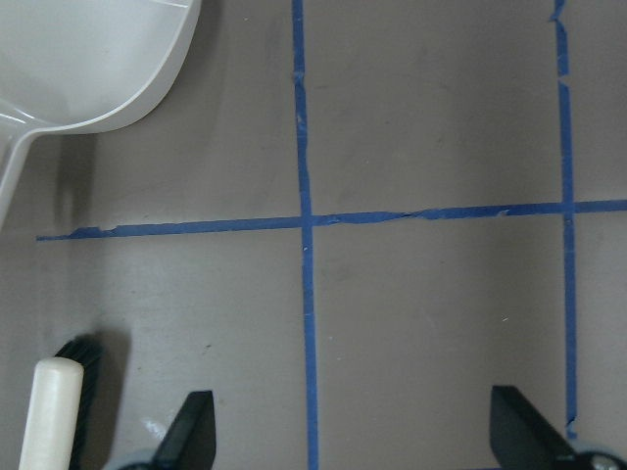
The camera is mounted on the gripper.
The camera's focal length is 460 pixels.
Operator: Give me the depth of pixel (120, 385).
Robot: 416 millimeters
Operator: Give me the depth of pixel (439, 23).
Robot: 409 millimeters
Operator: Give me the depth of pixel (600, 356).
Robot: 409 millimeters
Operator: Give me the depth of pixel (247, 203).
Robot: 413 millimeters
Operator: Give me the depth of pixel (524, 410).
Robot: 126 millimeters
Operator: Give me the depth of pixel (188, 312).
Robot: 415 millimeters
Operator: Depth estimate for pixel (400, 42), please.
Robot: 409 millimeters
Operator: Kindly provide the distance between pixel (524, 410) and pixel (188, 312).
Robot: 338 millimeters
